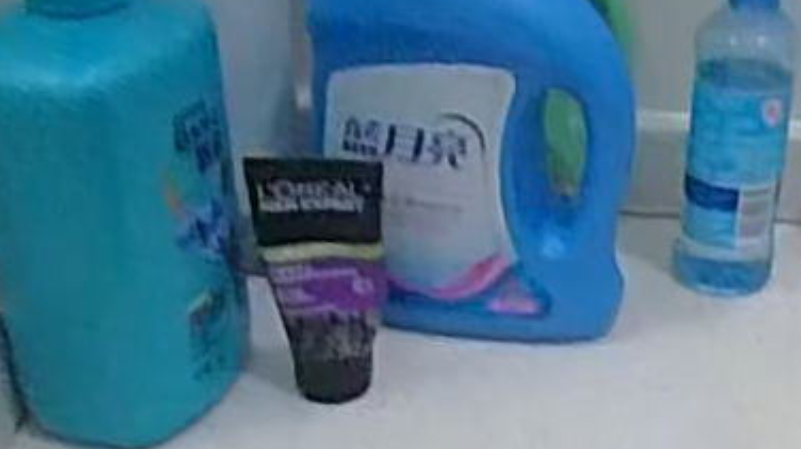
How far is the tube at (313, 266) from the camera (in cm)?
53.8
